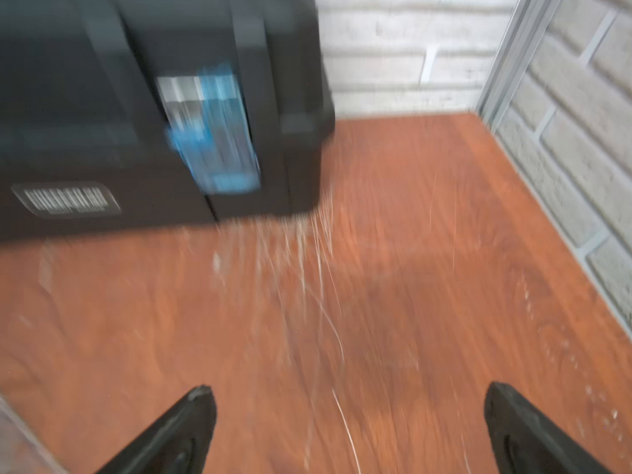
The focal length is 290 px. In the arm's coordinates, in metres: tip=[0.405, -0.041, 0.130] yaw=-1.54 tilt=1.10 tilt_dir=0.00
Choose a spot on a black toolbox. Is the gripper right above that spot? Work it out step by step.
Black toolbox: at (68, 159)
Going straight down, the gripper lands at: (345, 437)
Gap right in the picture ≈ -0.186 m
Gap up in the picture ≈ 0.131 m
Picture right, in the arm's axes = (cos(yaw), sin(yaw)) = (cos(-1.54), sin(-1.54)) = (0.031, -1.000)
Picture up, in the arm's axes = (-sin(yaw), cos(yaw)) = (1.000, 0.031)
Move = gap right × picture right + gap up × picture up = -0.186 × (0.031, -1.000) + 0.131 × (1.000, 0.031) = (0.125, 0.190) m
Goal = tip + move = (0.405, -0.041) + (0.125, 0.190) = (0.530, 0.149) m
Length of the move = √(0.125² + 0.190²) = 0.227 m
Lined up (within 0.02 m)? 0.227 ≥ 0.02, so no
